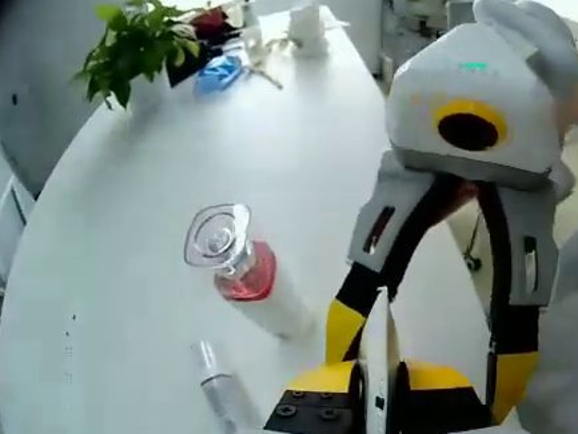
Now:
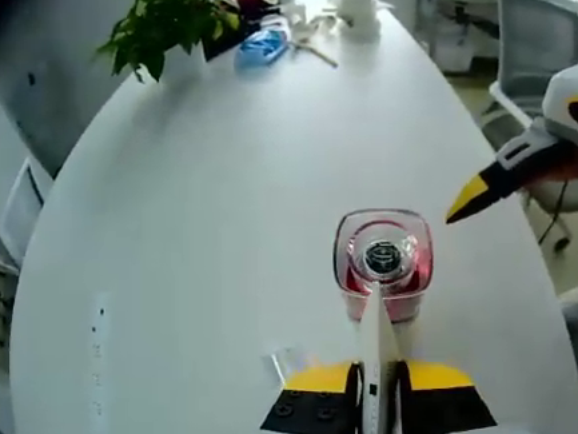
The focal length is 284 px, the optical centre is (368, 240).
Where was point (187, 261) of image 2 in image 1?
[143, 270]
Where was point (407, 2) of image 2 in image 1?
[372, 18]
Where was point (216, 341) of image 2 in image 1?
[163, 337]
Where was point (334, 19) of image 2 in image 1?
[287, 42]
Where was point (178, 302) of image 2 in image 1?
[135, 305]
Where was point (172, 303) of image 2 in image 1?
[131, 307]
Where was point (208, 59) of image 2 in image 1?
[173, 85]
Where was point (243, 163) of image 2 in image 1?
[192, 183]
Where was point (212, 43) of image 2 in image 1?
[176, 70]
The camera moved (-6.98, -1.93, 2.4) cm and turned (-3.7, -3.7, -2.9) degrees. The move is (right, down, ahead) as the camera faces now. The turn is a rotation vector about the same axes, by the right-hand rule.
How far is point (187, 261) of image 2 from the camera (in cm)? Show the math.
Match in image 1: (143, 270)
Lens distortion: too large to triangulate
Depth ~ 29.5 cm
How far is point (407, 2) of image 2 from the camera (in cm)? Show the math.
Match in image 1: (372, 18)
Lens distortion: too large to triangulate
Depth ~ 142.2 cm
